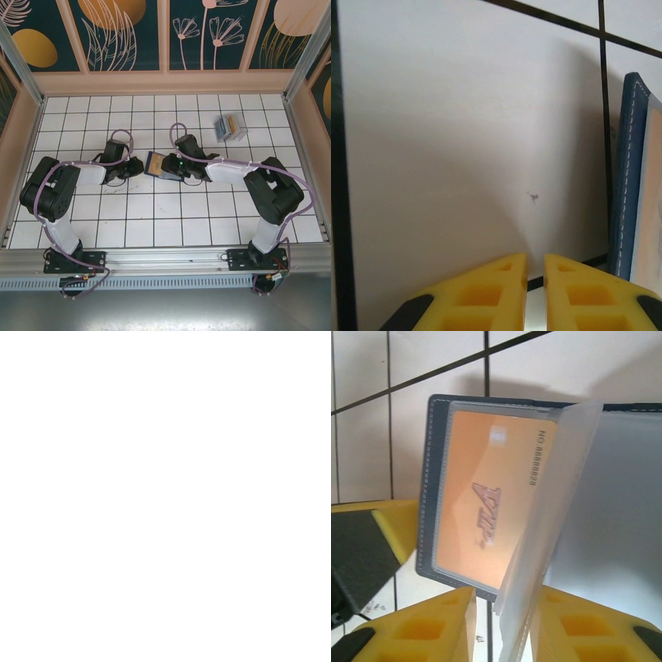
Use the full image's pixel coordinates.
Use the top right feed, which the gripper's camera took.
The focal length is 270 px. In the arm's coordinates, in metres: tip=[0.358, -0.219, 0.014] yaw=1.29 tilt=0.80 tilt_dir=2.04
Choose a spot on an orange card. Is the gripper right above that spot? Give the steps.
Orange card: at (661, 207)
Spot straight below the gripper: (528, 263)
Error right in the picture ≈ 0.054 m
Error up in the picture ≈ 0.019 m
Picture right, in the arm's axes = (cos(yaw), sin(yaw)) = (cos(1.29), sin(1.29)) = (0.277, 0.961)
Picture up, in the arm's axes = (-sin(yaw), cos(yaw)) = (-0.961, 0.277)
Move = error right · picture right + error up · picture up = 0.054 · (0.277, 0.961) + 0.019 · (-0.961, 0.277) = (-0.003, 0.057) m
New position = tip + move = (0.358, -0.219) + (-0.003, 0.057) = (0.355, -0.162) m
Distance to move = √((-0.003)² + 0.057²) = 0.057 m
Lined up (within 0.02 m)? 0.057 ≥ 0.02, so no
